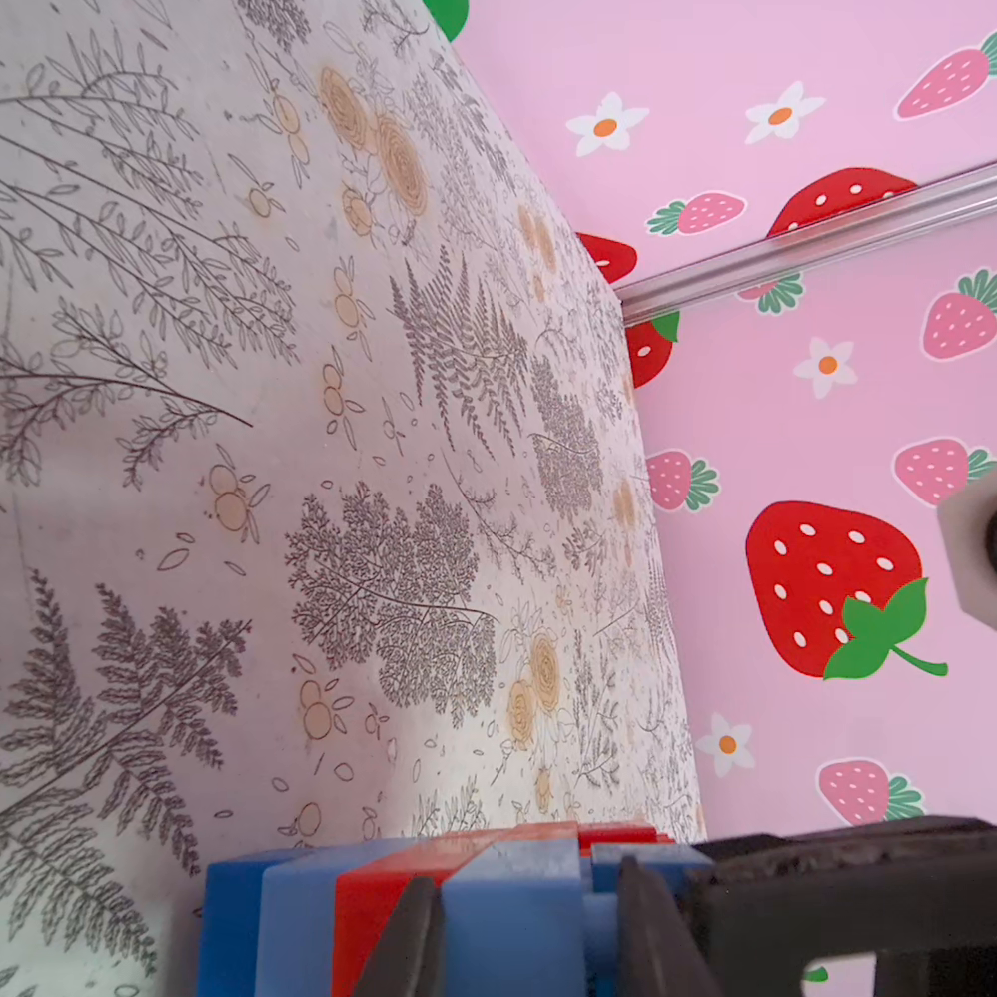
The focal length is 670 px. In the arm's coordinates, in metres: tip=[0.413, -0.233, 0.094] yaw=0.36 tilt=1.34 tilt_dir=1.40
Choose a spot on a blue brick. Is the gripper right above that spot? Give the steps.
Blue brick: pixel (508, 983)
Where the gripper would land: (383, 899)
Offset right in the picture ≈ -0.015 m, after correcting for the viewing angle (in raw pixels, the point is right of the landing spot)
Offset up in the picture ≈ -0.008 m
Picture right, in the arm's axes = (cos(yaw), sin(yaw)) = (cos(0.36), sin(0.36)) = (0.936, 0.352)
Picture up, in the arm's axes = (-sin(yaw), cos(yaw)) = (-0.352, 0.936)
Move = offset right × picture right + offset up × picture up = -0.015 × (0.936, 0.352) + (-0.008) × (-0.352, 0.936) = (-0.011, -0.013) m
Goal = tip + move = (0.413, -0.233) + (-0.011, -0.013) = (0.402, -0.246) m
Distance to move = √((-0.011)² + (-0.013)²) = 0.017 m
Lined up (within 0.02 m)? 0.017 < 0.02, so yes
